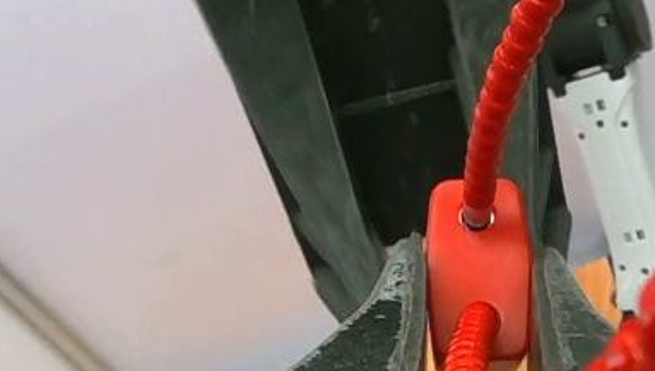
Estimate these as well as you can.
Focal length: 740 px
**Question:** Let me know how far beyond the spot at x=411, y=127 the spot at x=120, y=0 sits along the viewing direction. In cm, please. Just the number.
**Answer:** 62.8

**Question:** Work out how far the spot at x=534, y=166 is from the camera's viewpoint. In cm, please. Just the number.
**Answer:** 17.0

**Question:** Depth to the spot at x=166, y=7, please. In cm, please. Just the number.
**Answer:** 82.7

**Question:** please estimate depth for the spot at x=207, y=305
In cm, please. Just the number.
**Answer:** 104.4

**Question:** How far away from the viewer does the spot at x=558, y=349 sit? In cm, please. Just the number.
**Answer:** 8.8

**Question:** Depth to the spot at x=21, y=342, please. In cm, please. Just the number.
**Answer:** 105.5

